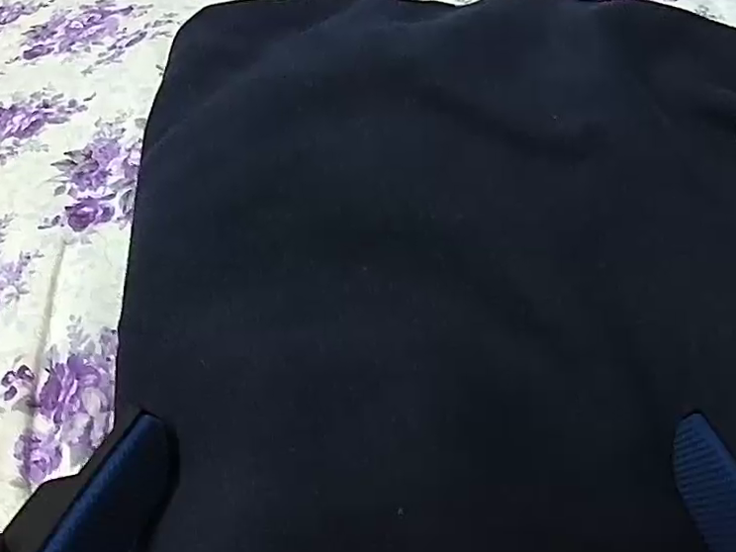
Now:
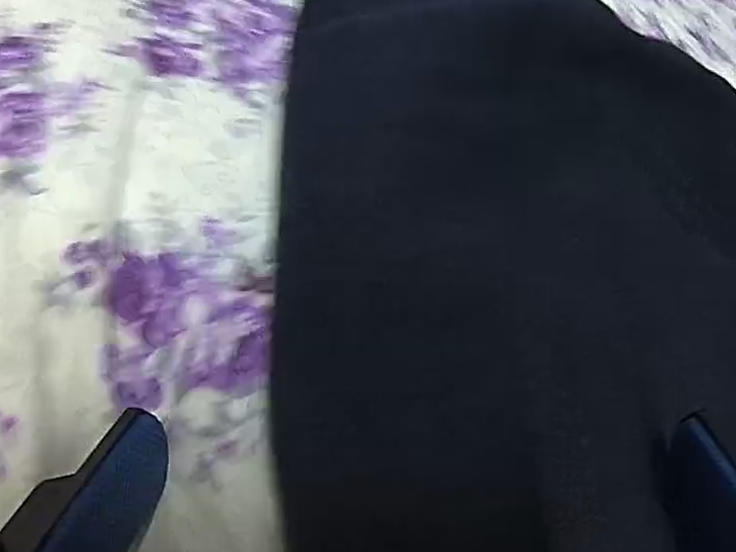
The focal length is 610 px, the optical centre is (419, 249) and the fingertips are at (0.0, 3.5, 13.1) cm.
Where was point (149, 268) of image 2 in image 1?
[62, 370]
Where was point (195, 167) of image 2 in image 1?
[101, 290]
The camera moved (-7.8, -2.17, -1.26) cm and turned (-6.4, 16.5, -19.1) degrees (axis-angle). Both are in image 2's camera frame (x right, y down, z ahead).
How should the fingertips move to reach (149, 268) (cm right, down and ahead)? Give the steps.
Match in image 1: (62, 370)
Lens distortion: too large to triangulate
Depth by eye ≈ 12.2 cm
Right of the camera ≈ -5.8 cm
Down from the camera ≈ 0.4 cm
From the fingertips = (right, down, depth) - fingertips = (-5.8, 0.4, 12.2) - (0.0, 3.5, 13.1) = (-5.8, -3.1, -0.9) cm
Between the fingers? no
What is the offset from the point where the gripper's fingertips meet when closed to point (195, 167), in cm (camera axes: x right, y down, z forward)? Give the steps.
Match in image 1: (101, 290)
Lens distortion: too large to triangulate
Depth by eye ≈ 14.1 cm
Right of the camera ≈ -5.5 cm
Down from the camera ≈ -2.0 cm
From the fingertips = (right, down, depth) - fingertips = (-5.5, -2.0, 14.1) - (0.0, 3.5, 13.1) = (-5.5, -5.5, 1.0) cm
Between the fingers? no
